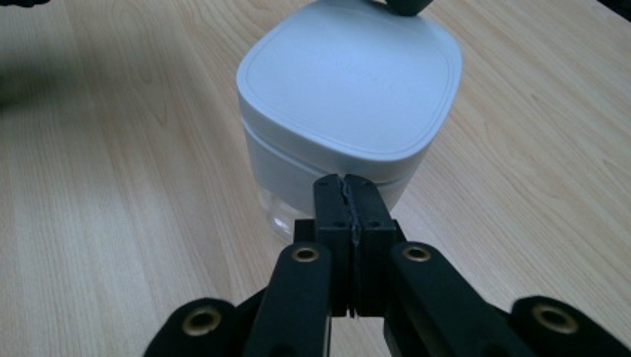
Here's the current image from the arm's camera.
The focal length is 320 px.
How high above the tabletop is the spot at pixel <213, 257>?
0.0 inches.
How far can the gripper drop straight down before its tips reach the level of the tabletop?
4.0 inches.
